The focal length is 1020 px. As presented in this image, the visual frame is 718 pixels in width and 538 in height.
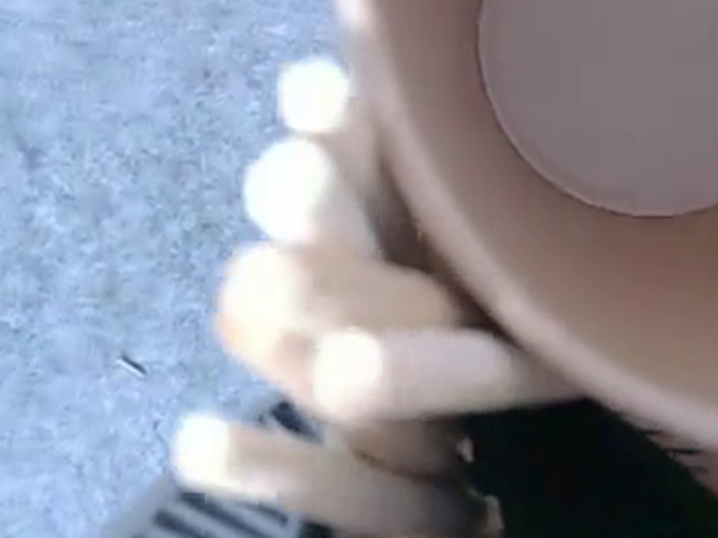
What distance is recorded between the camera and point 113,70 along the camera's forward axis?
0.24 m

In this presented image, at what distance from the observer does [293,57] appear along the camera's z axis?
219mm

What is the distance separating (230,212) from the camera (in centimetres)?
23.1

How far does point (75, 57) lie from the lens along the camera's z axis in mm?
240

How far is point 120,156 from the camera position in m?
0.24
